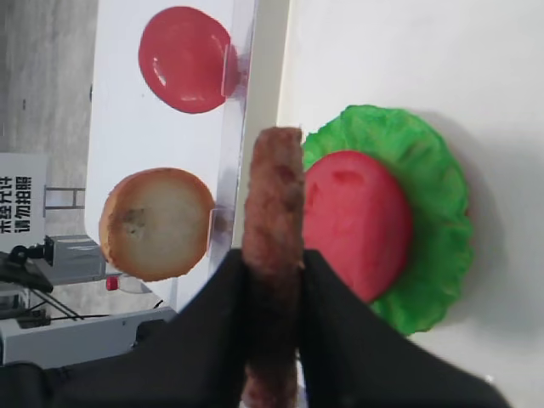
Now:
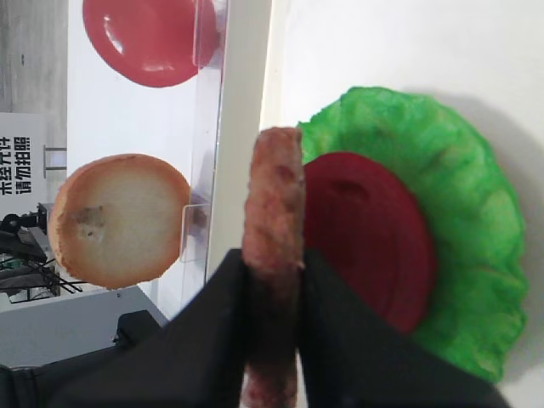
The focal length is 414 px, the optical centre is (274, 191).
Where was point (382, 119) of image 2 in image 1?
[371, 127]
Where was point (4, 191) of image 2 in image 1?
[3, 230]
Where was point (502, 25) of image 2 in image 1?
[451, 61]
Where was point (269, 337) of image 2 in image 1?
moved
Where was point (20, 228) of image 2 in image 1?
[27, 259]
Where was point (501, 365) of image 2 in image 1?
[458, 289]
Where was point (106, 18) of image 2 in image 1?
[155, 58]
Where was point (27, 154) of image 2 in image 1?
[28, 193]
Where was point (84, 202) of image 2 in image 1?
[129, 205]
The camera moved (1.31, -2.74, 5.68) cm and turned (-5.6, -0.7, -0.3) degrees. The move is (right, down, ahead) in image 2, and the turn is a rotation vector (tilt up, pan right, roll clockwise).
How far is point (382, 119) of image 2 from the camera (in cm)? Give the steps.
Same point in image 1: (371, 127)
Lens distortion: small
Without the rotation = (371, 127) rotated by (5.6, 0.7, 0.3) degrees = (379, 85)
Shift in y = 85 - 119 = -34 px
Pixels from centre = 85 - 191 = -106 px
Depth = (focal length · move down - pixels from centre · move ahead) / shift = (414 · (-2.74) - (-106) · 5.68) / (-34) = (-1134.36 - (-602.08)) / (-34) = -532.28 / (-34) = 15.7 cm
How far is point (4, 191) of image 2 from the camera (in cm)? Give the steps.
Same point in image 1: (3, 230)
Lens distortion: small
Without the rotation = (3, 230) rotated by (5.6, 0.7, 0.3) degrees = (11, 188)
Shift in x = 11 - 4 = 7 px, too small to triangulate
Depth by eye ≈ 310.8 cm
